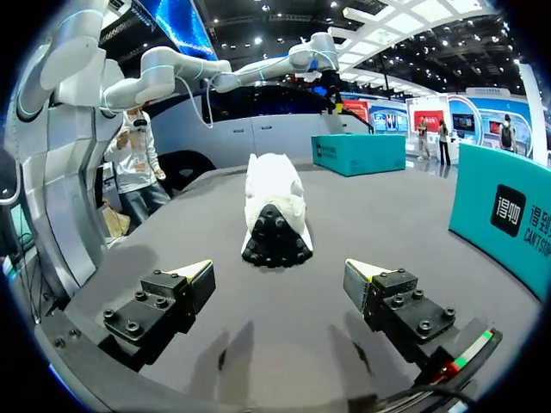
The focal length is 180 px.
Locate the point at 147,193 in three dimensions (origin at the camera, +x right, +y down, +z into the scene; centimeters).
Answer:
(-107.0, -4.1, 120.2)

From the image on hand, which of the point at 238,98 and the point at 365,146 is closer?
the point at 365,146

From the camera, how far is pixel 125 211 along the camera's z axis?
42.20 inches

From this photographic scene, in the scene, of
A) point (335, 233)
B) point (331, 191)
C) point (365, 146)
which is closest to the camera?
point (335, 233)

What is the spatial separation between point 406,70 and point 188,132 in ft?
26.022

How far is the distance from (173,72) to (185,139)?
7.751ft

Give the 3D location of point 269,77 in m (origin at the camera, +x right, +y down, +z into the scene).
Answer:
(-0.050, -0.563, 0.714)

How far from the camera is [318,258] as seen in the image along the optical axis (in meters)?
0.215

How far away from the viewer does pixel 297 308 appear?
0.146 m

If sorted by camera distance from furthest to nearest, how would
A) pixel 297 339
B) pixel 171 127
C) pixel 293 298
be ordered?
pixel 171 127 > pixel 293 298 > pixel 297 339

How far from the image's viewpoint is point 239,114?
2596 millimetres

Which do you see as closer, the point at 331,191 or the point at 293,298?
the point at 293,298

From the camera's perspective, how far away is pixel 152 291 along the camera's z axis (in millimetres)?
61

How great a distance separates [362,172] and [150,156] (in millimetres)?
1562

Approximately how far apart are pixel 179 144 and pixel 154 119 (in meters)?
0.689

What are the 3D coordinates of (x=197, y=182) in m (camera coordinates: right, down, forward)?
(-0.381, -0.071, 0.787)

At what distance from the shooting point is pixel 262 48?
170.94 inches

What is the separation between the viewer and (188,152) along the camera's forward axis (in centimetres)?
252.0

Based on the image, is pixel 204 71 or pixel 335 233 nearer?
pixel 335 233

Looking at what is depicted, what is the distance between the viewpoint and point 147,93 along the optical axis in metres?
0.391

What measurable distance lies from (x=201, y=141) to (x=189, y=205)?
2422 millimetres

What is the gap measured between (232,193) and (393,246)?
460 mm

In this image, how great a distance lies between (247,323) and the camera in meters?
0.133
